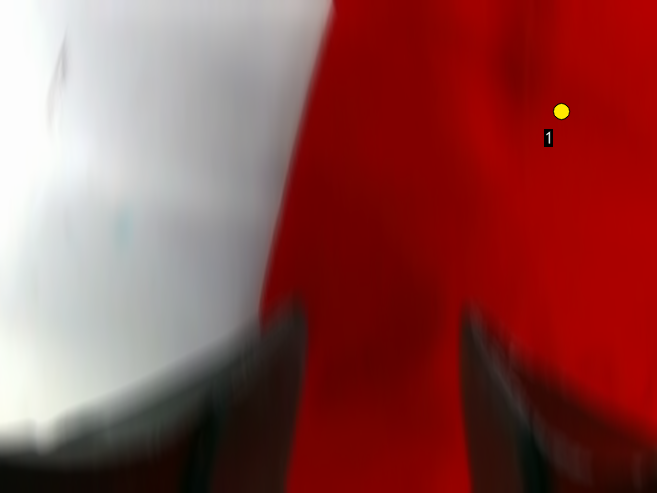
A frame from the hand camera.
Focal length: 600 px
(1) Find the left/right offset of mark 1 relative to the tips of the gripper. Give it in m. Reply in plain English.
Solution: Maybe 0.051 m right.
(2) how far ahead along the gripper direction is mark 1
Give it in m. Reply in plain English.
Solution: About 0.064 m, forward only.
